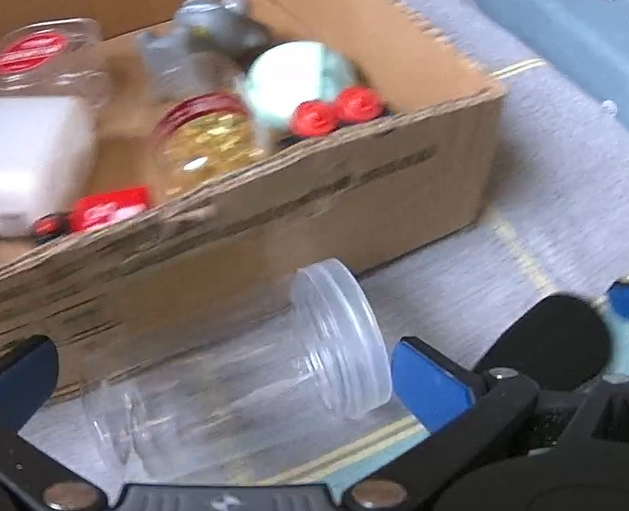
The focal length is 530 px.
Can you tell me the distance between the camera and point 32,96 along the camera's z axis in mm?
223

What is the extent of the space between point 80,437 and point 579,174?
0.267 meters

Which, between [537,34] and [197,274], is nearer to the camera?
[197,274]

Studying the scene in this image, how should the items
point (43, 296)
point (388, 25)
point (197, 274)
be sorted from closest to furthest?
point (43, 296) < point (197, 274) < point (388, 25)

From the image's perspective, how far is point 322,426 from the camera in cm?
18.2

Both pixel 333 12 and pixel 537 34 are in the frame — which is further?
pixel 537 34

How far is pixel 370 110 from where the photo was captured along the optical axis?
213 millimetres

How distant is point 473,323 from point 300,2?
217mm

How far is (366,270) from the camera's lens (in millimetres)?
219

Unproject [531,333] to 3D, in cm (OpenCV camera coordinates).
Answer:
(8.5, 3.0, 19.0)

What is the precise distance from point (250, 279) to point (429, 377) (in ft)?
0.249

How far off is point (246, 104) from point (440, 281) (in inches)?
4.25

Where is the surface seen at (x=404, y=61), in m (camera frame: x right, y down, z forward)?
(0.042, -0.084, 0.219)

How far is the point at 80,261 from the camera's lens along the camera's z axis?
134 mm

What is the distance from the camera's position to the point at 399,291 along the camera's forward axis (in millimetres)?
215

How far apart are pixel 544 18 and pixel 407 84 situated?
52.2cm

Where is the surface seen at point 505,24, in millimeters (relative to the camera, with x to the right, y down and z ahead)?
(292, -325, 680)

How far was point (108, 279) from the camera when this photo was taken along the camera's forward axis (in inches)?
5.69

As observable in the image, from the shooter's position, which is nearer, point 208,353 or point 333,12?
point 208,353

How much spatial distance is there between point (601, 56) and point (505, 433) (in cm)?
62.3

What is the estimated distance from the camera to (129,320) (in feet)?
0.532

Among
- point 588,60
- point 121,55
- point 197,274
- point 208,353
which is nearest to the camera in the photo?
point 197,274

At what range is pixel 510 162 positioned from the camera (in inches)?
10.21
